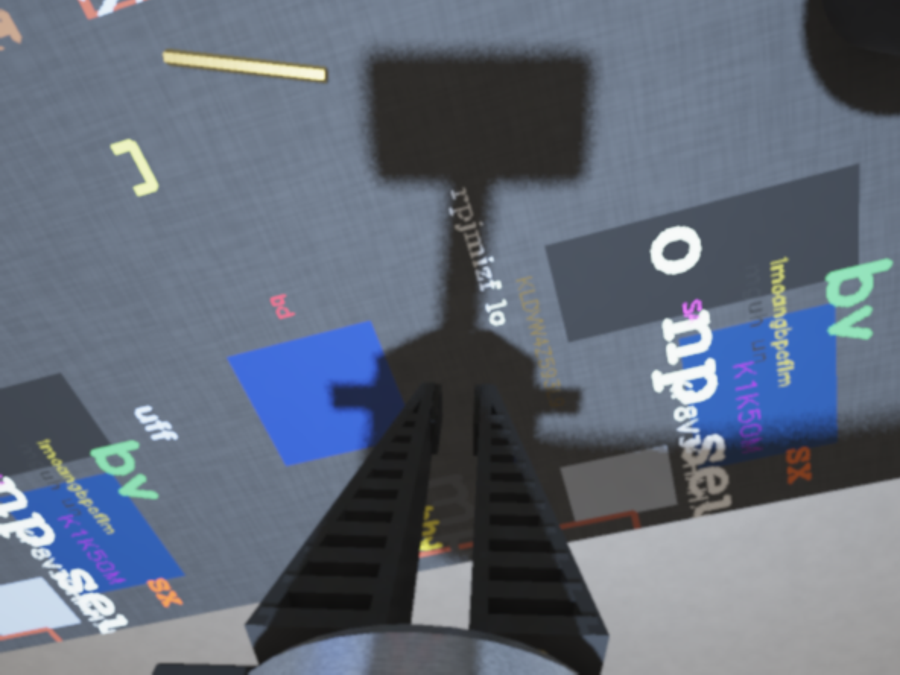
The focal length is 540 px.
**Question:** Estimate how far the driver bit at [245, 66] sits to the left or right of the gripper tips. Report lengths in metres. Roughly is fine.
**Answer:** 0.07 metres left to line up with the driver bit at [245, 66].

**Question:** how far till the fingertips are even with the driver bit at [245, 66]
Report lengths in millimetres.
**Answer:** Approximately 60 millimetres.

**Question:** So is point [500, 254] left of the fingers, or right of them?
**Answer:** The answer is right.

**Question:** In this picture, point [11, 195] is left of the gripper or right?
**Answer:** Point [11, 195]? left.

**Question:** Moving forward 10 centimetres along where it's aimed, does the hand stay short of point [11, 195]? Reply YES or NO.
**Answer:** NO

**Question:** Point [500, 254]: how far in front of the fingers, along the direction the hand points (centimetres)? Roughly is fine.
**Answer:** 6 centimetres more.

